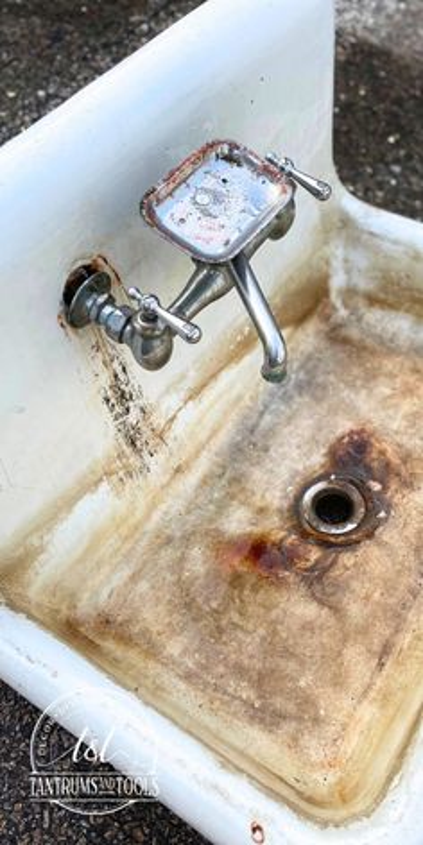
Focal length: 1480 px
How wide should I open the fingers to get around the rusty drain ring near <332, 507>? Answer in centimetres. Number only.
7.0
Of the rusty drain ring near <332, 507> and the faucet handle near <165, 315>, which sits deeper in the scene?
rusty drain ring
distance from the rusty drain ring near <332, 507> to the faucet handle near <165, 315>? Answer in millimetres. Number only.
378
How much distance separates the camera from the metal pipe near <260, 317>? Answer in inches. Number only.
50.8
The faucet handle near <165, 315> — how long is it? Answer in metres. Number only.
0.076
